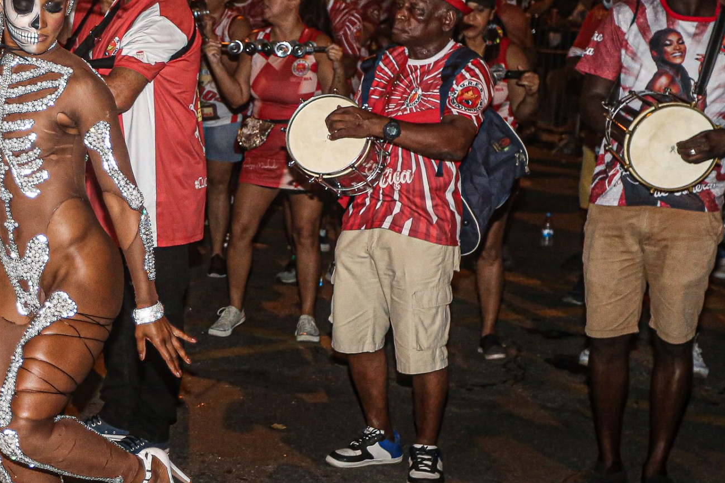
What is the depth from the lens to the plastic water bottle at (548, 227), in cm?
1056.2
